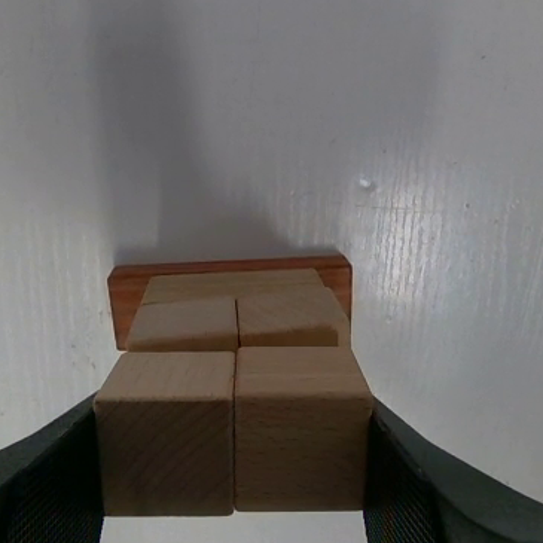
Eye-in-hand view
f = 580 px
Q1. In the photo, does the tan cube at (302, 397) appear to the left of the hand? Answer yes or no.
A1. no

